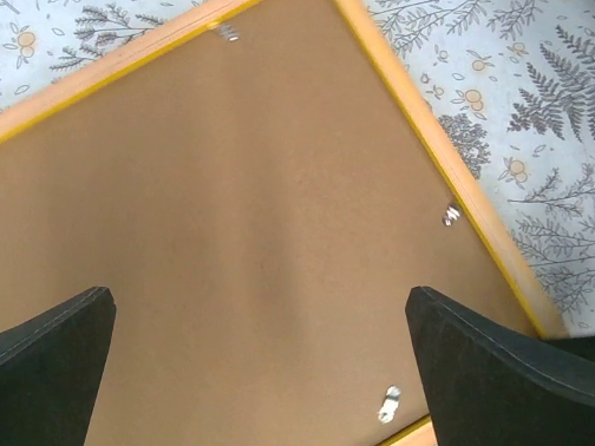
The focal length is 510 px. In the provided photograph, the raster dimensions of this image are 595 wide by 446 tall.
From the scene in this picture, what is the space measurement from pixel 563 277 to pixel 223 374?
0.243 metres

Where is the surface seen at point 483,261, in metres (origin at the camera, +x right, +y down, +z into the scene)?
(0.128, 0.027, 0.357)

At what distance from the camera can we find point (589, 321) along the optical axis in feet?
1.169

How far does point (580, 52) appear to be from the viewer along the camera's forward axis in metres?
0.382

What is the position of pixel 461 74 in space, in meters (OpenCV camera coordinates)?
(0.118, -0.108, 0.376)

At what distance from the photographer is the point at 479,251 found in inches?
14.10

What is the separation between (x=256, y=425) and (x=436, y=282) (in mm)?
155

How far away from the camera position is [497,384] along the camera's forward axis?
0.094m

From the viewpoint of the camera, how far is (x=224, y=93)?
364mm

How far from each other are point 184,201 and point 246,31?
0.133 meters

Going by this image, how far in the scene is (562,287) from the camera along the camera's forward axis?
35.9 centimetres

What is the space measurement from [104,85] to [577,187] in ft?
1.135

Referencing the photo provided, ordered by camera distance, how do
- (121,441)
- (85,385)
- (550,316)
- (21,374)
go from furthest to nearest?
1. (550,316)
2. (121,441)
3. (85,385)
4. (21,374)

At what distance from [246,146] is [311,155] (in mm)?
46

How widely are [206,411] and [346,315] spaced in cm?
11.4

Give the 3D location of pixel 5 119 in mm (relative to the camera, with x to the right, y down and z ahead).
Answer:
(-212, -75, 354)

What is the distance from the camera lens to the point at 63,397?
108 millimetres

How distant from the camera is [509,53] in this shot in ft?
1.246

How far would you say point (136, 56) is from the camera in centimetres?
36.3

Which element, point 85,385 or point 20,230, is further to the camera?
point 20,230

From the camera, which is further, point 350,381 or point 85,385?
point 350,381

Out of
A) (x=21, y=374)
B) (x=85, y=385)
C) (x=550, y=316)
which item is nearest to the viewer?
(x=21, y=374)
